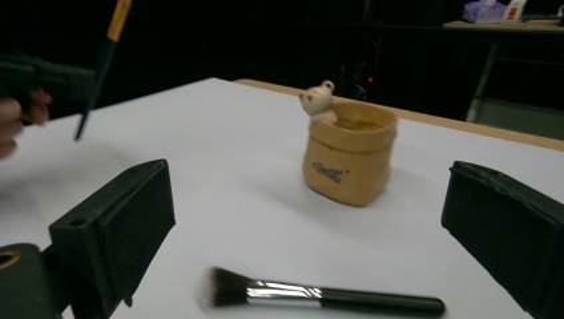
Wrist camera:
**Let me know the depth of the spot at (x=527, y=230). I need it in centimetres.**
Estimated at 6.5cm.

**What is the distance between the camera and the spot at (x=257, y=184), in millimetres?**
Somewhere near 306mm.

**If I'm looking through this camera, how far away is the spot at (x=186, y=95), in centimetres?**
About 58.9cm from the camera.

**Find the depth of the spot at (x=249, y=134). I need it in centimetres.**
Estimated at 42.0cm.

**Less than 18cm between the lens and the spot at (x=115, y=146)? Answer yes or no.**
no

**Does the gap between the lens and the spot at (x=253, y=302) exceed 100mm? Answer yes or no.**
yes

